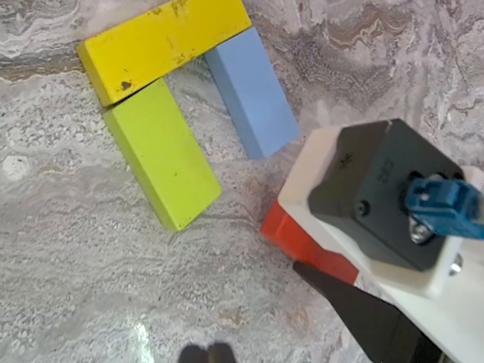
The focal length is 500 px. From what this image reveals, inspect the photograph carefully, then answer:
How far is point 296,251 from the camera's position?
26.5 cm

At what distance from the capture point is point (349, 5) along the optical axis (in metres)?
0.322

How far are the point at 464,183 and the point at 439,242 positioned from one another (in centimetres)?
1.9

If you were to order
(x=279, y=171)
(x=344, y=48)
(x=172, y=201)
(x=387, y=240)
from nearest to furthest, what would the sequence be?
(x=387, y=240) < (x=172, y=201) < (x=279, y=171) < (x=344, y=48)

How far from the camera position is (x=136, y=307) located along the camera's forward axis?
23.7 cm

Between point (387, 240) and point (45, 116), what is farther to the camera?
point (45, 116)

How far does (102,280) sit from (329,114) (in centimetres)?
16.1

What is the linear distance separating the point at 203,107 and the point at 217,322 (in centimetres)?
9.9

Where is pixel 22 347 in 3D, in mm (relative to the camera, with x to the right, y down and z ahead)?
(-88, 60, 209)

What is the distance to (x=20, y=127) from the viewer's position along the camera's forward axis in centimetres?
20.7

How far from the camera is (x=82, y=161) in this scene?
0.222 metres

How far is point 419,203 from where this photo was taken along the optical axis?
0.488ft

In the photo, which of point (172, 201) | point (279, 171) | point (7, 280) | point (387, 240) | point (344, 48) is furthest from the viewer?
point (344, 48)

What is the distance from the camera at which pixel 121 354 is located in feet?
0.764

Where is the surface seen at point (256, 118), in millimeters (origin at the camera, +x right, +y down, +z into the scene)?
(7, -32, 259)

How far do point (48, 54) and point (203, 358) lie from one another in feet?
0.536

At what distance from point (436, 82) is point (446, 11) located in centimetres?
5.8

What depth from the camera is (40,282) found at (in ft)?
0.698

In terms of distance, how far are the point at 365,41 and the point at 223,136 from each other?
12.9 centimetres

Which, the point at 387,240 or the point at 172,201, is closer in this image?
the point at 387,240

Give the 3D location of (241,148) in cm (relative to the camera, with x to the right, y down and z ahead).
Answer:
(-0.1, -1.8, 27.1)

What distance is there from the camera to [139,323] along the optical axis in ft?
0.779
